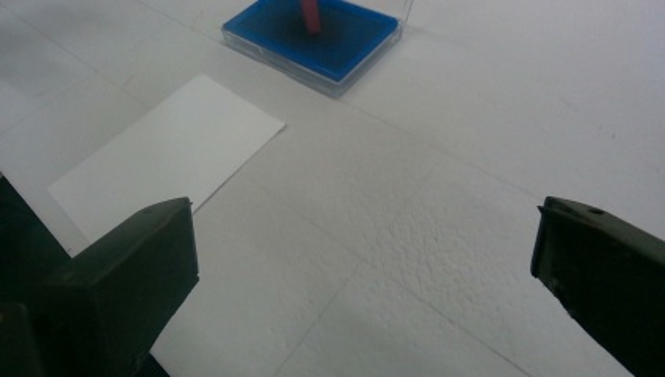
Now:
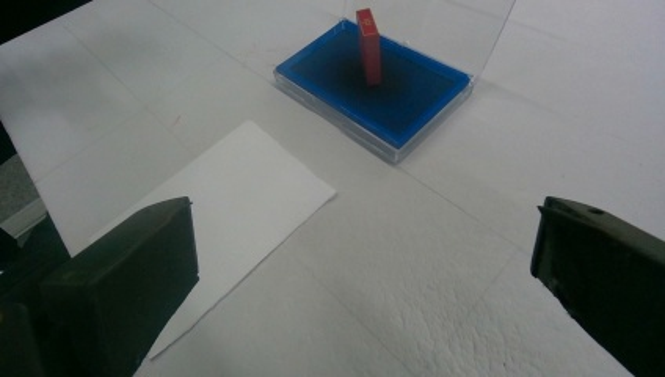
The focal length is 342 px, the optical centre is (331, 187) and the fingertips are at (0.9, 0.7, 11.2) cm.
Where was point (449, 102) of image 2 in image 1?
[381, 43]
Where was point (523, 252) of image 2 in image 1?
[448, 154]
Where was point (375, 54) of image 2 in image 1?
[313, 8]
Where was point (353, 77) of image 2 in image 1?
[295, 28]
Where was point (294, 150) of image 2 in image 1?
[244, 94]
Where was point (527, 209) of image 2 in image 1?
[451, 122]
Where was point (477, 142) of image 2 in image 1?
[408, 74]
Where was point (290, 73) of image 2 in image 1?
[237, 29]
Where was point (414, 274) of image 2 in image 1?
[358, 181]
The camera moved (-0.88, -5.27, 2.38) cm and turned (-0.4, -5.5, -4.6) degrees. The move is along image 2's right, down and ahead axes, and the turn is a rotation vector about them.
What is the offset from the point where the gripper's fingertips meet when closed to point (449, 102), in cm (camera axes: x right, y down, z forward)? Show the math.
Same point in image 1: (381, 43)
Lens distortion: small
Without the rotation = (381, 43) rotated by (0.4, 5.5, 4.6) degrees = (427, 43)
Parallax in y = 43 − 102 = -59 px
Pixels from centre = 43 − 187 = -144 px
Depth = (focal length × move down − pixels from centre × move ahead) / parallax = (342 × (-5.27) − (-144) × 2.38) / (-59) = (-1802.34 − (-342.72)) / (-59) = -1459.62 / (-59) = 24.7 cm
Right of the camera = (x − centre x) × depth / focal length = (449 − 331) × 24.7 / 342 = 8.5 cm
Down from the camera = (y − centre y) × depth / focal length = (102 − 187) × 24.7 / 342 = -6.1 cm
Offset = (right, down, depth) − fingertips = (8.5, -6.1, 24.7) − (0.9, 0.7, 11.2) = (7.6, -6.8, 13.5) cm
Would the fingertips close on that exact spot? no
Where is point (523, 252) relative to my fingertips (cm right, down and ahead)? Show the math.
Same point in image 1: (448, 154)
Lens distortion: small
Without the rotation = (448, 154) rotated by (0.4, 5.5, 4.6) degrees = (489, 161)
Parallax in y = 161 − 252 = -91 px
Pixels from centre = 161 − 187 = -26 px
Depth = (focal length × move down − pixels from centre × move ahead) / parallax = (342 × (-5.27) − (-26) × 2.38) / (-91) = (-1802.34 − (-61.88)) / (-91) = -1740.46 / (-91) = 19.1 cm
Right of the camera = (x − centre x) × depth / focal length = (523 − 331) × 19.1 / 342 = 10.7 cm
Down from the camera = (y − centre y) × depth / focal length = (252 − 187) × 19.1 / 342 = 3.6 cm
Offset = (right, down, depth) − fingertips = (10.7, 3.6, 19.1) − (0.9, 0.7, 11.2) = (9.8, 2.9, 7.9) cm
Would the fingertips close on that exact spot? no
